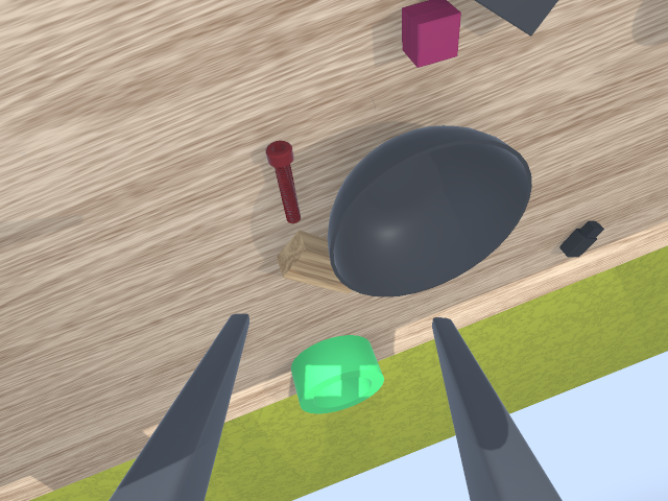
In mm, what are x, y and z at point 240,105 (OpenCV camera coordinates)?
(-60, -93, 290)

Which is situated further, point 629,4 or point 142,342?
point 142,342

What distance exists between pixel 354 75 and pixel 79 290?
0.899ft

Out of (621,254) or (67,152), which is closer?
(67,152)

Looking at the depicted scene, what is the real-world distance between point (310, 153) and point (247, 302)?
0.585 ft

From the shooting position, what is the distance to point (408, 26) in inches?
10.69

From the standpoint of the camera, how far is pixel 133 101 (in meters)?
0.268

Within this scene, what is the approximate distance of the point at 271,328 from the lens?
1.618 ft

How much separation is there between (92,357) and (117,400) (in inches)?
3.81

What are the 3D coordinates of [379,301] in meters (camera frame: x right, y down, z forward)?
(0.052, 0.058, 0.517)

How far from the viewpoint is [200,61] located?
0.262 metres

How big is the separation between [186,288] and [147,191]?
115 millimetres

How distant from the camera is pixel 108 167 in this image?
29.5 cm

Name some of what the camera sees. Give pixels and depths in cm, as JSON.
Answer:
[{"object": "block", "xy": [309, 262], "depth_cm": 38.8}, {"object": "bowl", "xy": [425, 210], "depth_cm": 40.9}, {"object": "plug", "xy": [581, 239], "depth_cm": 51.8}, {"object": "bolt", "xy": [283, 171], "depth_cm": 32.1}, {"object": "cube", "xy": [430, 31], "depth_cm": 26.2}]

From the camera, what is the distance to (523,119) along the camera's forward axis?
37.2 cm

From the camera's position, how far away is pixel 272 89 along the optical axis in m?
0.288

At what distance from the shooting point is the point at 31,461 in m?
0.556

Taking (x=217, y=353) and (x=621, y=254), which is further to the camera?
(x=621, y=254)
